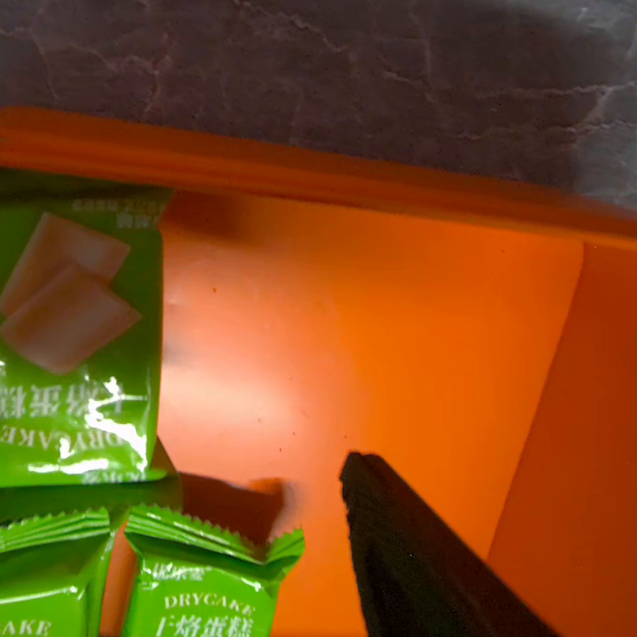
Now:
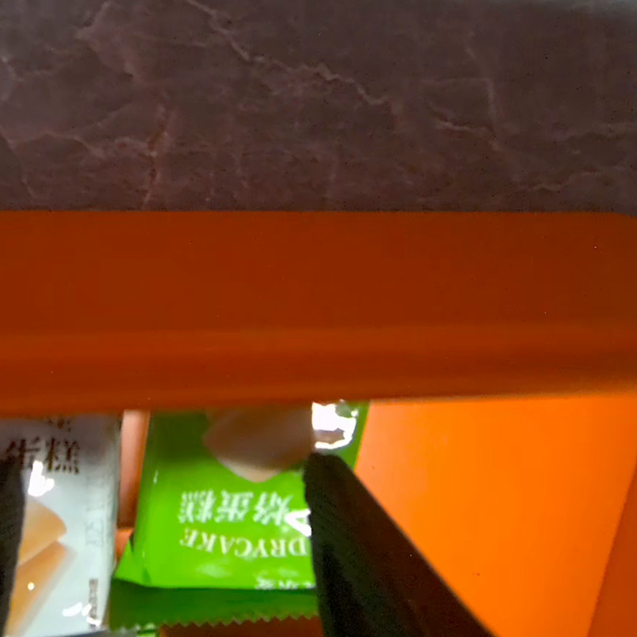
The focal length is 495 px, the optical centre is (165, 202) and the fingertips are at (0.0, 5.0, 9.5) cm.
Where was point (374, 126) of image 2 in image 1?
[333, 70]
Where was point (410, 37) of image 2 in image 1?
[367, 0]
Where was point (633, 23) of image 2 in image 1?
[541, 9]
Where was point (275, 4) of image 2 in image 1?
out of view
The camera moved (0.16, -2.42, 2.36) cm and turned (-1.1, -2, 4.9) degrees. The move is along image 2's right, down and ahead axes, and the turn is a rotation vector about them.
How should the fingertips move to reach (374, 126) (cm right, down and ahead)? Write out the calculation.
Same point in image 1: (333, 70)
Lens distortion: small
With the camera's turn undone = (333, 70) rotated by (1.1, 2, -4.9) degrees = (341, 43)
Disparity in y = 43 - 126 = -83 px
Pixels from centre = 43 - 202 = -159 px
Depth = (focal length * move down - pixels from centre * move ahead) / disparity = (495 * (-2.42) - (-159) * 2.36) / (-83) = (-1197.9 - (-375.24)) / (-83) = -822.66 / (-83) = 9.9 cm
Right of the camera = (x - centre x) * depth / focal length = (374 - 165) * 9.9 / 495 = 4.2 cm
Down from the camera = (y - centre y) * depth / focal length = (126 - 202) * 9.9 / 495 = -1.5 cm
From the fingertips = (right, down, depth) - fingertips = (4.2, -1.5, 9.9) - (0.0, 5.0, 9.5) = (4.2, -6.5, 0.4) cm
If I closed now, would that point be between the fingertips? no
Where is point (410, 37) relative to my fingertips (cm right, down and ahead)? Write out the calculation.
Same point in image 1: (367, 0)
Lens distortion: small, but non-square pixels can throw off triangulation
Depth by eye ≈ 10.2 cm
Right of the camera ≈ 5.1 cm
Down from the camera ≈ -3.2 cm
From the fingertips = (right, down, depth) - fingertips = (5.1, -3.2, 10.2) - (0.0, 5.0, 9.5) = (5.1, -8.2, 0.7) cm
If I closed now, would that point be between the fingertips? no
